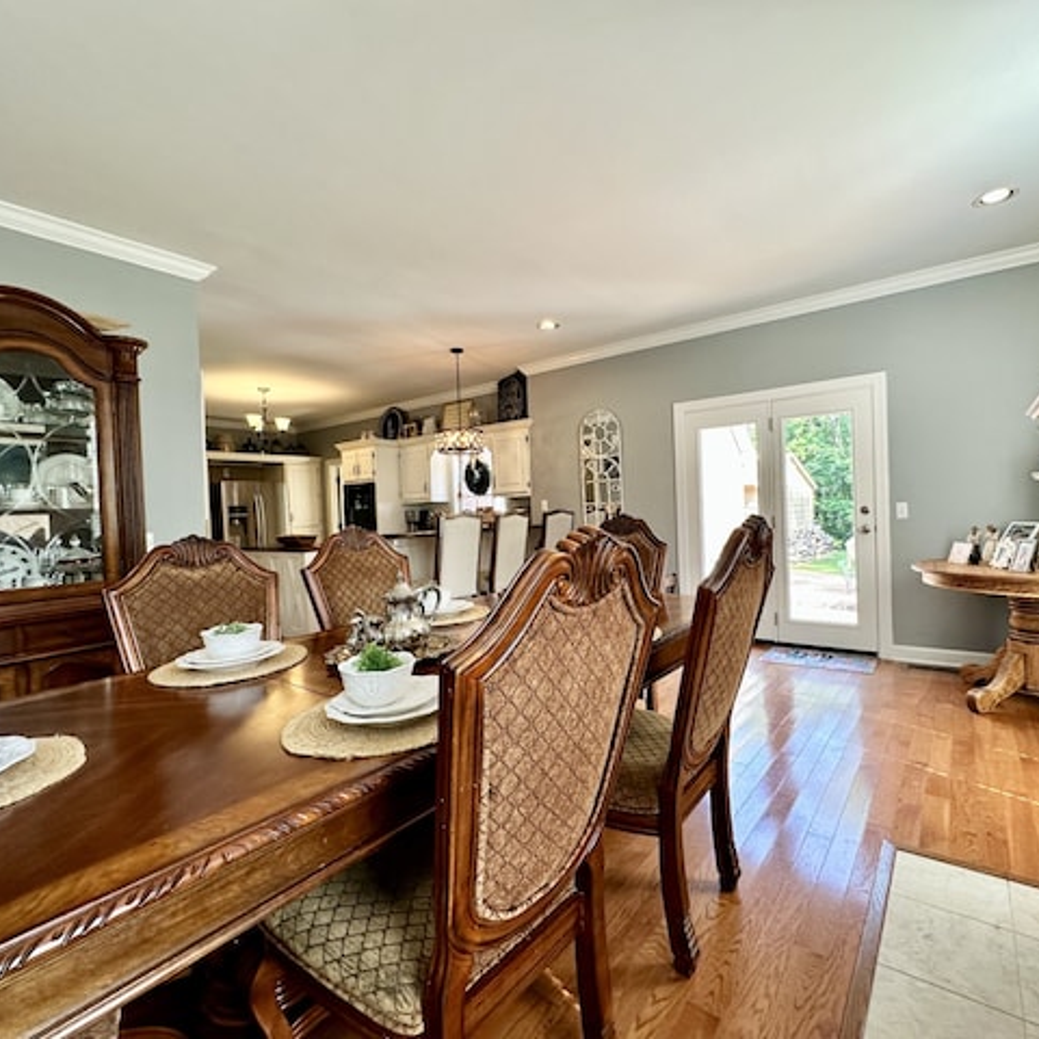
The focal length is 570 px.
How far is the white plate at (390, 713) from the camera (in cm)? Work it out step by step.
Edges: (326, 717), (439, 691)
Real size ≈ 21.0 cm
Size in pixels = √((439 - 326)² + (717 - 691)²) = 116 px
Distance from the camera = focal length · real size / size in pixels = 570 · 21.0 / 116 = 103.2 cm
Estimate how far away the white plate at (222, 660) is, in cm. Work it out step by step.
Edges: (173, 663), (284, 650)
Real size ≈ 28.0 cm
Size in pixels = √((284 - 173)² + (663 - 650)²) = 112 px
Distance from the camera = focal length · real size / size in pixels = 570 · 28.0 / 112 = 142.5 cm
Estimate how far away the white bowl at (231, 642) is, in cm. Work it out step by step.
Edges: (202, 643), (262, 634)
Real size ≈ 15.4 cm
Size in pixels = √((262 - 202)² + (643 - 634)²) = 61 px
Distance from the camera = focal length · real size / size in pixels = 570 · 15.4 / 61 = 143.9 cm
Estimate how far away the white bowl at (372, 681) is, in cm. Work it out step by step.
Edges: (338, 667), (414, 667)
Real size ≈ 13.7 cm
Size in pixels = 414 - 338 = 76 px
Distance from the camera = focal length · real size / size in pixels = 570 · 13.7 / 76 = 102.8 cm
